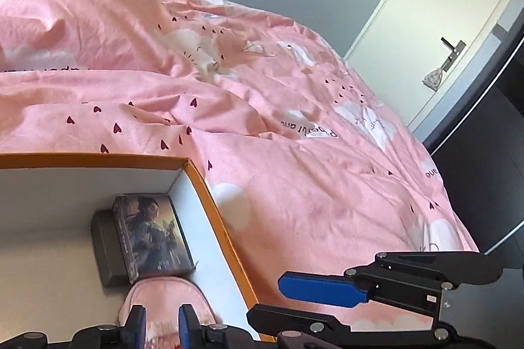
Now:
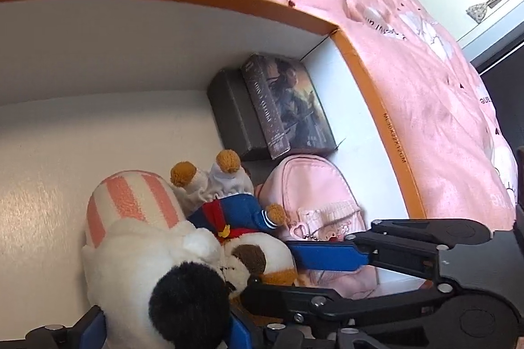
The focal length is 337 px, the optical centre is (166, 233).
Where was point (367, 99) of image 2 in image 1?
[212, 222]
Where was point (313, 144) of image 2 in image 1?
[164, 267]
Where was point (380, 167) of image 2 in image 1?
[225, 283]
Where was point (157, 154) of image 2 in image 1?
[40, 282]
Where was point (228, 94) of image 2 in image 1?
[99, 232]
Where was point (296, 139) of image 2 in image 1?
[146, 265]
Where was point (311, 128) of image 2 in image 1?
[164, 254]
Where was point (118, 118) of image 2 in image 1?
[14, 253]
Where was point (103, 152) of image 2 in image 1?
[0, 280]
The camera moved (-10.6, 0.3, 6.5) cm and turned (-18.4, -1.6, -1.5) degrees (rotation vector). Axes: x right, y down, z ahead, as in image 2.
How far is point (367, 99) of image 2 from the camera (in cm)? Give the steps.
In image 1: (212, 222)
Lens distortion: too large to triangulate
Estimated depth ≈ 21.3 cm
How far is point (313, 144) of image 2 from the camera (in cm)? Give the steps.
In image 1: (164, 267)
Lens distortion: too large to triangulate
Estimated depth ≈ 23.7 cm
